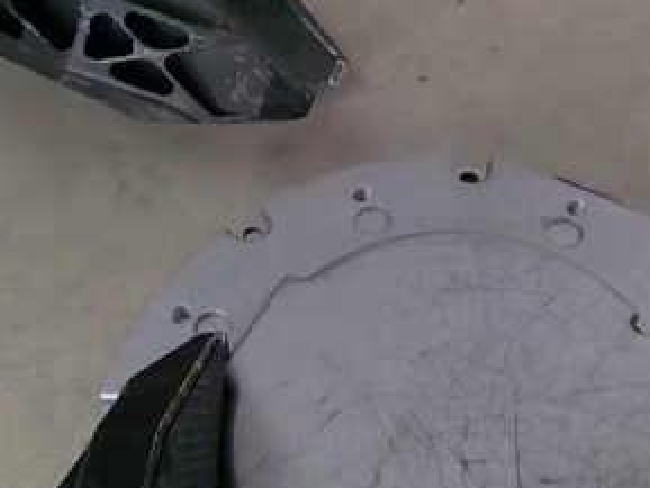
Camera-wise, the surface at (50, 291) or the surface at (154, 360), which is closer?
The surface at (154, 360).
The surface at (331, 444) — depth? A rough figure will do. Spell it out.
Ninety-eight millimetres.
For this image, determine the depth of the surface at (509, 156). A rough figure will do. Spell it out.
One hundred seventy-eight millimetres.
how far away is the surface at (194, 102) from the camera in this shot
A rough figure will do. Spell it out.
One hundred forty-nine millimetres.
Is the surface at (462, 79) more in the foreground than the surface at (165, 342)?
No.
Report the point-to-point distance between the surface at (331, 444) and the surface at (165, 342). A rough figure will do. Spell it out.
Twenty-five millimetres.
